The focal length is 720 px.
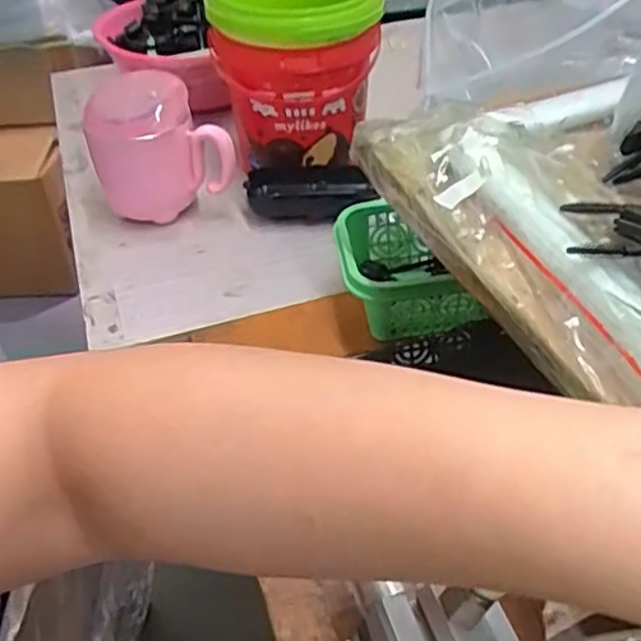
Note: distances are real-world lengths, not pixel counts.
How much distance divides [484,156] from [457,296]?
0.380 feet

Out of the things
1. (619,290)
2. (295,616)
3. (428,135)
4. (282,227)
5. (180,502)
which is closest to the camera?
(180,502)

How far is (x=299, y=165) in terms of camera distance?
58.4 centimetres

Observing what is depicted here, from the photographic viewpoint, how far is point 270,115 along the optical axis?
0.549 meters

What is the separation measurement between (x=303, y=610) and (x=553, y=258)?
7.67 inches

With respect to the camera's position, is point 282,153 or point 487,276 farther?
point 282,153

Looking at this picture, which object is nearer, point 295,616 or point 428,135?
point 295,616

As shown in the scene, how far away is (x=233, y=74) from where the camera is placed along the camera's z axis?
56.6 centimetres

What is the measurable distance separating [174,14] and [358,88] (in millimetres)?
241

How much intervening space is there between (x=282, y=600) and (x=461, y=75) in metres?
0.342

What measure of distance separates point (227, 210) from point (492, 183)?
29.8cm

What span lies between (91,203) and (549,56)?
389 mm

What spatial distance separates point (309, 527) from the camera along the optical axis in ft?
0.602

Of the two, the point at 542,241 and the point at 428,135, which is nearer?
the point at 542,241

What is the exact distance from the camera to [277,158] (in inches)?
22.84

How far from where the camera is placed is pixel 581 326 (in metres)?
0.259

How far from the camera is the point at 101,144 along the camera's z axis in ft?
1.748

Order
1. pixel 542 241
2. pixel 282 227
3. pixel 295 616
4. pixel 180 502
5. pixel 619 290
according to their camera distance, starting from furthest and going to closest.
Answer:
pixel 282 227 > pixel 295 616 > pixel 542 241 > pixel 619 290 > pixel 180 502

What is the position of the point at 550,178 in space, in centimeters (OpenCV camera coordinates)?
(10.8, -6.7, 32.8)

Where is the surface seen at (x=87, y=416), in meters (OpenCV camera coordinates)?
(-0.065, 0.027, 0.206)

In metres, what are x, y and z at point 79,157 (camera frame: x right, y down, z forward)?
(-0.217, -0.148, 0.654)

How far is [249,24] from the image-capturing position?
1.698 ft

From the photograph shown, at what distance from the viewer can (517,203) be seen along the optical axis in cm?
30.9
